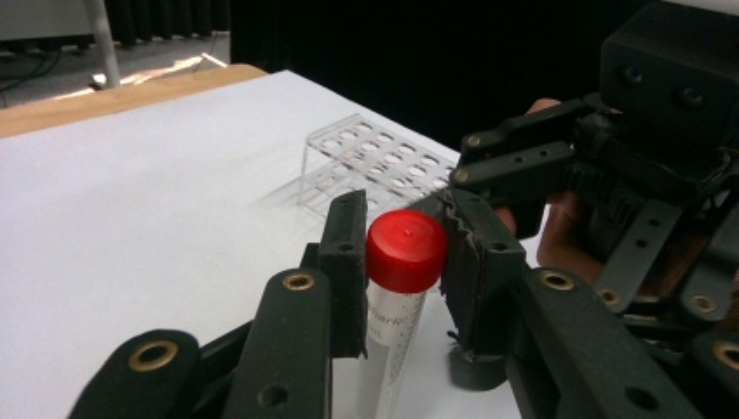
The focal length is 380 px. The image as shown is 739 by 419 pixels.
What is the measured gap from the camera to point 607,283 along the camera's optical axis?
0.330 ft

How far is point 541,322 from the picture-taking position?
0.062m

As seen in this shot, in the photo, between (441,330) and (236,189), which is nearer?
(441,330)

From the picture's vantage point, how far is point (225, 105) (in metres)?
0.483

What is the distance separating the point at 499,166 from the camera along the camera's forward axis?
152mm

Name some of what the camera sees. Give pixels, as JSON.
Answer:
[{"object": "clear rack", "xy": [375, 161]}]

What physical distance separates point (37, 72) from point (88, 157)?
1813 millimetres

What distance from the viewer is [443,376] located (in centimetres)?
25.5

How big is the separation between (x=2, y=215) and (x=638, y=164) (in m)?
0.400

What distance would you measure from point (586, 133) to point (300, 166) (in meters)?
0.308

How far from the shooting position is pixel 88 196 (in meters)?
0.314

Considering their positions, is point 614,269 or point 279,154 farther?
point 279,154

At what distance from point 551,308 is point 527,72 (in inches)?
37.27

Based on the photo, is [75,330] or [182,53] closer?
[75,330]

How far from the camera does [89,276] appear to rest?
0.258 meters

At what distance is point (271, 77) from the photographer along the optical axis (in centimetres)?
57.9

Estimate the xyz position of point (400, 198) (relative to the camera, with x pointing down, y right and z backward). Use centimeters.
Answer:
(-0.9, 2.3, -29.3)

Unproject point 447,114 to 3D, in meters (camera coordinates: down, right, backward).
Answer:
(-0.268, 0.216, -1.058)
